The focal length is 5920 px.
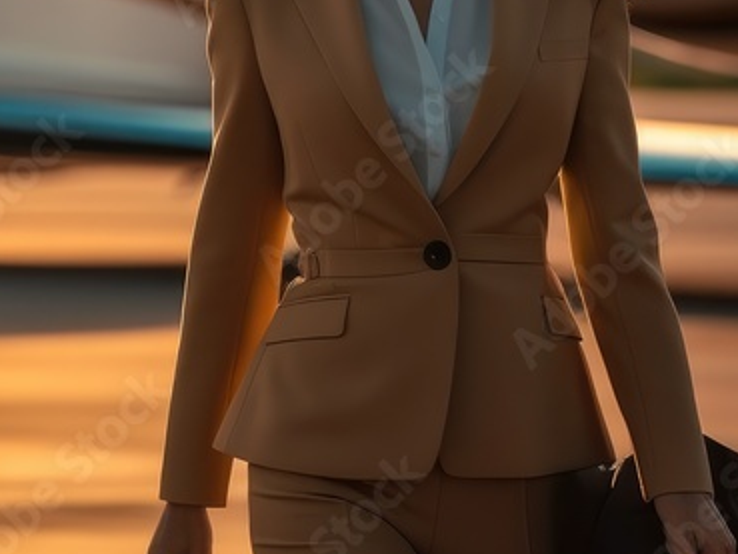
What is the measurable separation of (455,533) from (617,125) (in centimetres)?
57

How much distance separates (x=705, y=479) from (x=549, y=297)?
12.9 inches

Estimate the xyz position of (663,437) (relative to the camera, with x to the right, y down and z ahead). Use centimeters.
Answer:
(35, 19, 713)

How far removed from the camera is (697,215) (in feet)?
161

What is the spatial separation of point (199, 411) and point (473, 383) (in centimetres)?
37

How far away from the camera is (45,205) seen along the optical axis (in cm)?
4754

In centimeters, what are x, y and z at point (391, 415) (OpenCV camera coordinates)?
(3, 17, 709)

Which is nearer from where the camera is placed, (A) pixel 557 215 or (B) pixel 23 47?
(B) pixel 23 47

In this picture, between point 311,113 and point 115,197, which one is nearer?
point 311,113

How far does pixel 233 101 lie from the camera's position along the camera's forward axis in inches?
288

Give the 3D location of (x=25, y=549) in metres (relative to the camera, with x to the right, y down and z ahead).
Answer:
(-0.93, 0.74, 16.01)

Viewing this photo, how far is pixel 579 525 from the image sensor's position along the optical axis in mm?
7210

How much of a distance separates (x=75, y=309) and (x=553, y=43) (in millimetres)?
22039

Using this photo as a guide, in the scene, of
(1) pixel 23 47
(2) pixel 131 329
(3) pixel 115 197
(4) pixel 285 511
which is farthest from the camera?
(3) pixel 115 197

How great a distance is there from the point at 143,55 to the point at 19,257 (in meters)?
1.64

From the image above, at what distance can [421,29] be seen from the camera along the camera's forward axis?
732cm

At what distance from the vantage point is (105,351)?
25505 mm

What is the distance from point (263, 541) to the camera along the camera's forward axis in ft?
23.5

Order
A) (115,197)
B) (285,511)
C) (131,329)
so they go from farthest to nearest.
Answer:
(115,197) > (131,329) > (285,511)

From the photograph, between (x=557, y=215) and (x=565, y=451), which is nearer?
(x=565, y=451)

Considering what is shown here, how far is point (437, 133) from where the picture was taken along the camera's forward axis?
7220mm

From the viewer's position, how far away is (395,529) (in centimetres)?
711

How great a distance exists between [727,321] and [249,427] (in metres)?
22.3
